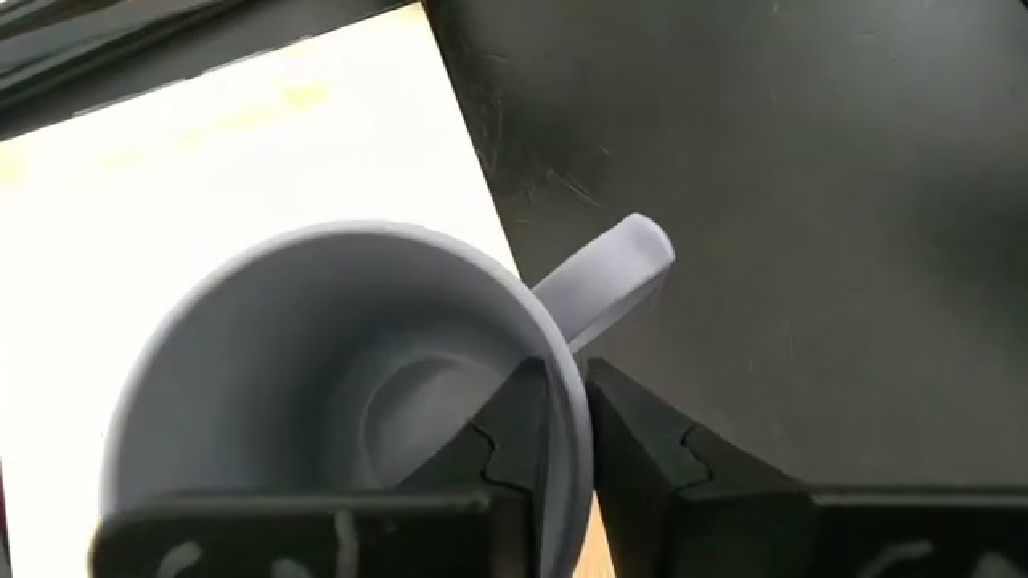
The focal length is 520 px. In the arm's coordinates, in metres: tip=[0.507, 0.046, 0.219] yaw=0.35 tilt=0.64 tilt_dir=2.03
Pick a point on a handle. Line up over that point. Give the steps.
Handle: pixel (607, 275)
Where the gripper would land: (566, 425)
Error right in the picture ≈ 0.009 m
Error up in the picture ≈ 0.022 m
Picture right, in the arm's axes = (cos(yaw), sin(yaw)) = (cos(0.35), sin(0.35)) = (0.939, 0.343)
Picture up, in the arm's axes = (-sin(yaw), cos(yaw)) = (-0.343, 0.939)
Move = error right × picture right + error up × picture up = 0.009 × (0.939, 0.343) + 0.022 × (-0.343, 0.939) = (0.001, 0.024) m
Goal = tip + move = (0.507, 0.046) + (0.001, 0.024) = (0.508, 0.070) m
Length of the move = √(0.001² + 0.024²) = 0.024 m
Lined up to begin with (within 0.02 m)? 0.024 ≥ 0.02, so no
